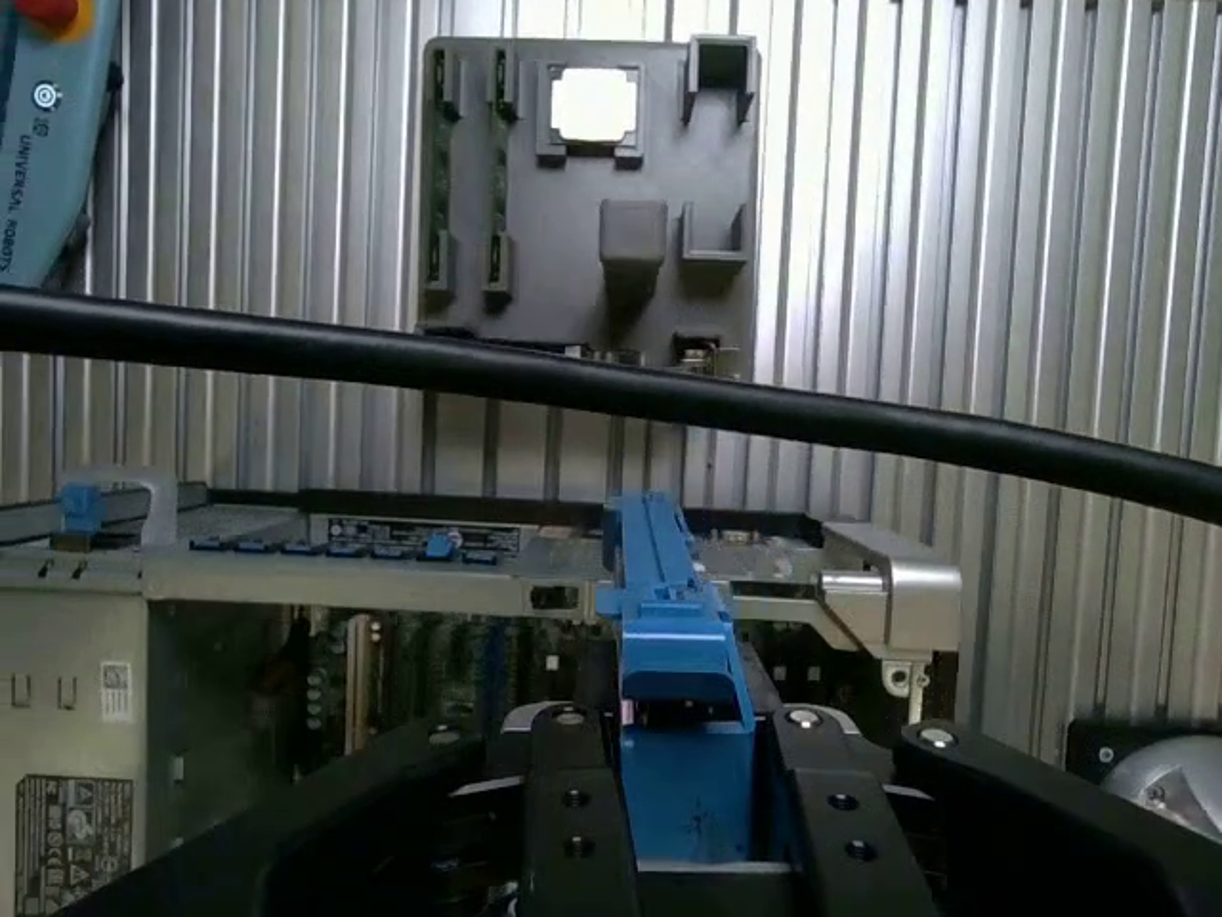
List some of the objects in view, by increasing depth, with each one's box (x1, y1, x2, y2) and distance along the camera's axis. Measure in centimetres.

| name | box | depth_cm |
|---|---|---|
| round metal device | [1104, 736, 1222, 842] | 45.9 |
| gray plastic tray | [420, 36, 760, 371] | 45.9 |

